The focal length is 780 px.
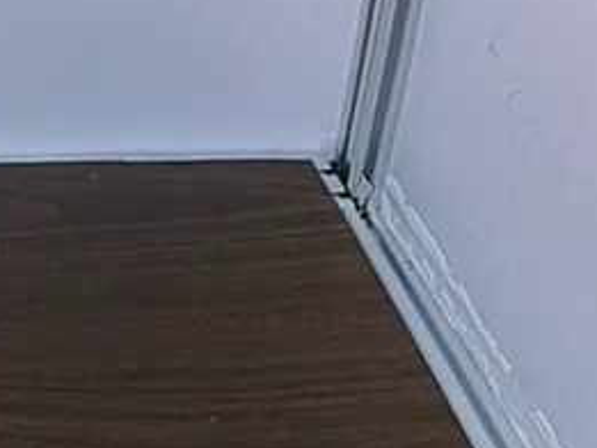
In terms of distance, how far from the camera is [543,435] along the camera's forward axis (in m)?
0.33

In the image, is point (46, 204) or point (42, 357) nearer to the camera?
point (42, 357)

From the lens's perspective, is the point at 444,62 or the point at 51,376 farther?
the point at 444,62

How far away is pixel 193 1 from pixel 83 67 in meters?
0.08

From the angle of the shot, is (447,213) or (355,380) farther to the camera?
(447,213)

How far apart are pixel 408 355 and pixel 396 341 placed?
0.43 inches

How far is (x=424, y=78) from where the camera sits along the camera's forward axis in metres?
0.48

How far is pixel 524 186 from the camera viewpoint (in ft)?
1.26

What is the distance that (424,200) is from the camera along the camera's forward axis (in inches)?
18.99

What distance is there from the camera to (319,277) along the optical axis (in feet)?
1.35

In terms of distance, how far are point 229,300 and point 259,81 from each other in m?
0.18

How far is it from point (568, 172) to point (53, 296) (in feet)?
0.82

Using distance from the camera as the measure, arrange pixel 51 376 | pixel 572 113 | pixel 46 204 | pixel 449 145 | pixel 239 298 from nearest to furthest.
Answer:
pixel 51 376 → pixel 572 113 → pixel 239 298 → pixel 46 204 → pixel 449 145

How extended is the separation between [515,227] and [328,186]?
14.0 centimetres

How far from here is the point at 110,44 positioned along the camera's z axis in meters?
0.47

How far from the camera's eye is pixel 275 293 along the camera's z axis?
15.48 inches

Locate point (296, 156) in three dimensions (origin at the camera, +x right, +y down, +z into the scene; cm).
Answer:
(-0.2, -4.7, 54.4)

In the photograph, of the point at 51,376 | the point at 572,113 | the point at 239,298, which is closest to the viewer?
the point at 51,376

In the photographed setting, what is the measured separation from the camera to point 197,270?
39.8 cm

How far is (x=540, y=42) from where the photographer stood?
1.206ft

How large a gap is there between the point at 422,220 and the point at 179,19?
0.643ft

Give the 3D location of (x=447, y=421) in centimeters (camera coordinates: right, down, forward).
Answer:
(6.7, 8.7, 33.4)

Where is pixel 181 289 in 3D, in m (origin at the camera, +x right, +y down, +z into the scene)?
(-0.058, 0.032, 0.382)
